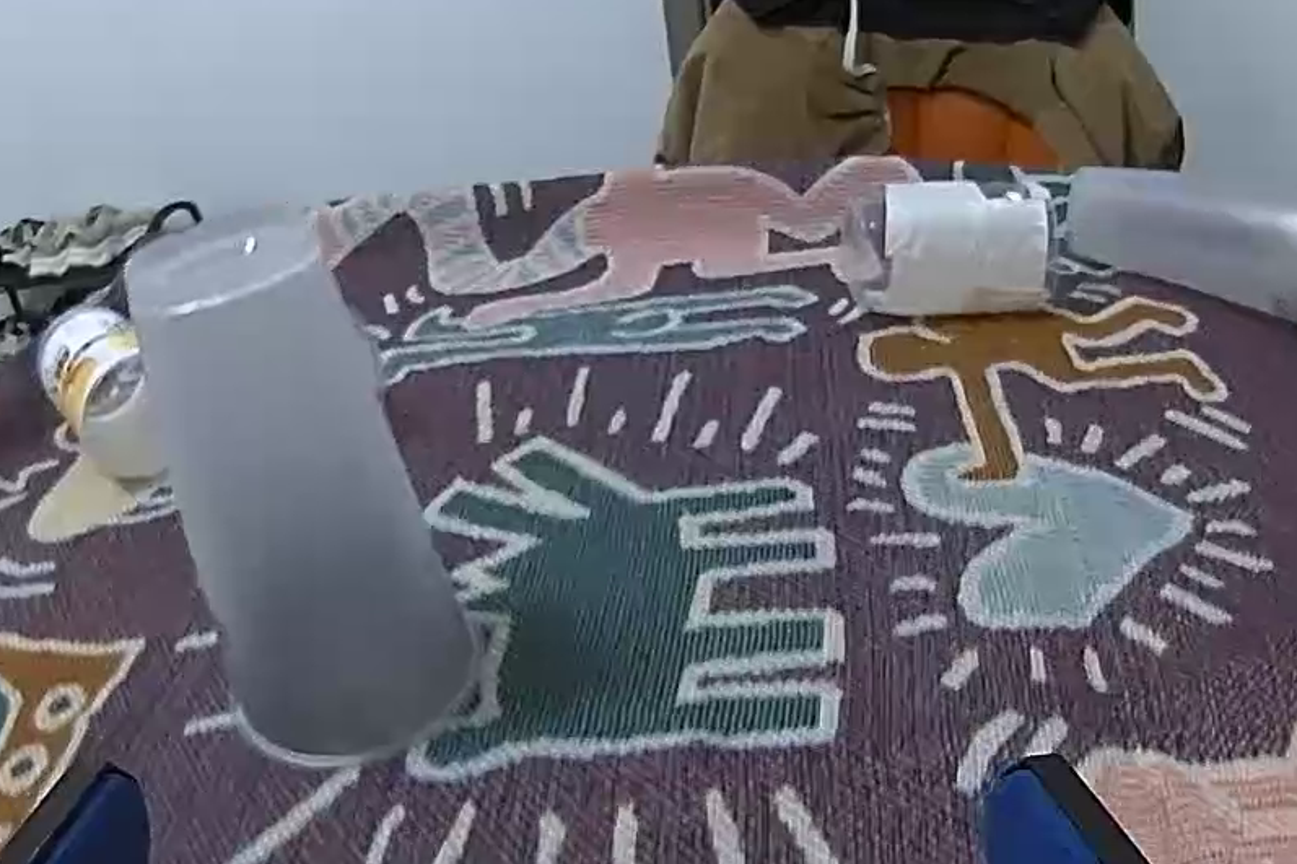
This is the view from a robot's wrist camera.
- Suppose you trimmed away the right half of the picture. Would most of the frosted translucent cup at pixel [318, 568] remain?
- Yes
- When the frosted translucent cup is dragged toward the photo's centre, which side of it leads, left or right?
- Right
